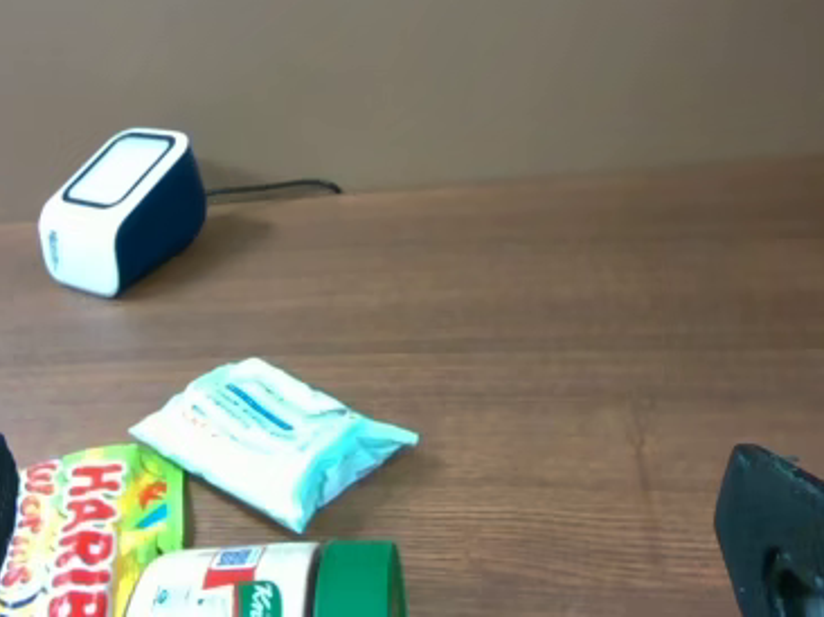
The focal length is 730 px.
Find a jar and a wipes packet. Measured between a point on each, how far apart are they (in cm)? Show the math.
Jar: at (336, 579), depth ≈ 22.2 cm
Wipes packet: at (255, 433), depth ≈ 34.6 cm
Gap in the image plane ≈ 4.4 cm
Depth gap = 34.6 − 22.2 = 12.4 cm
Straight-line distance = √(gap in the image plane² + depth gap²) = √(4.4² + 12.4²) = 13.2 cm
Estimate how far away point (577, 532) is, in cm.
29.9
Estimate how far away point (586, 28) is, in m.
0.553
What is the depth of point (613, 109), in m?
0.580
